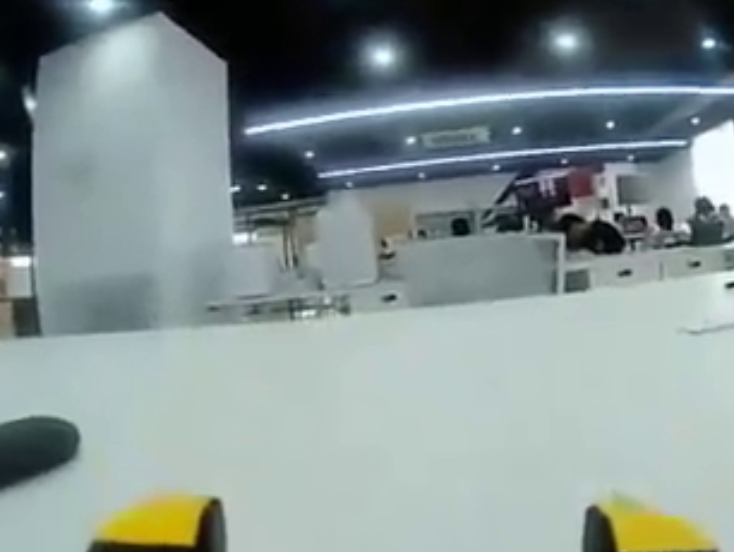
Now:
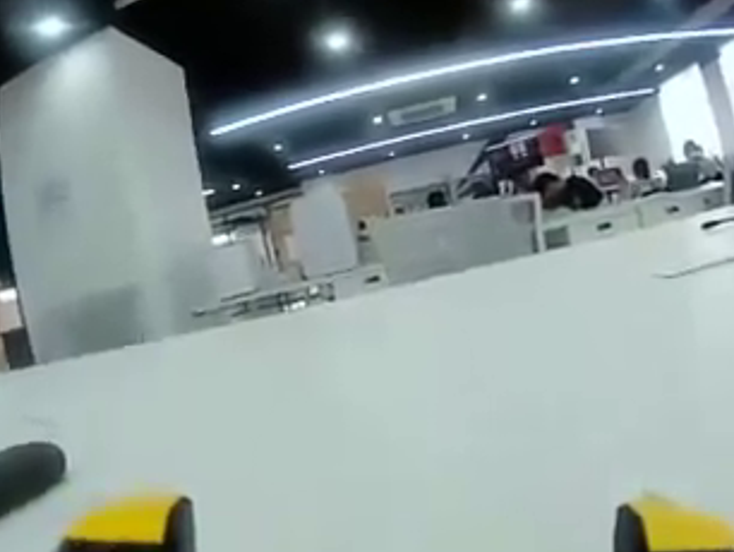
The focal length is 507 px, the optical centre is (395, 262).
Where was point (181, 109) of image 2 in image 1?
[219, 103]
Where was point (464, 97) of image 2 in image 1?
[497, 128]
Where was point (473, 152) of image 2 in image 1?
[501, 184]
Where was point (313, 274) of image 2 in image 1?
[330, 285]
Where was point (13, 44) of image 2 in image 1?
[60, 16]
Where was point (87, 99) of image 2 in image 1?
[127, 80]
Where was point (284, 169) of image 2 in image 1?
[313, 176]
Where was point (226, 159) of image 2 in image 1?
[257, 159]
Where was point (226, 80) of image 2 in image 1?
[266, 82]
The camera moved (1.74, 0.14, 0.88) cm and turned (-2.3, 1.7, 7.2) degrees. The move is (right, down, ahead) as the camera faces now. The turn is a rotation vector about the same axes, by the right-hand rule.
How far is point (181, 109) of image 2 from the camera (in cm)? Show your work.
Match in image 1: (219, 103)
Lens distortion: too large to triangulate
Depth by eye ≈ 322.7 cm
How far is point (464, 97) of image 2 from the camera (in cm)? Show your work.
Match in image 1: (497, 128)
Lens distortion: too large to triangulate
Depth by eye ≈ 502.6 cm
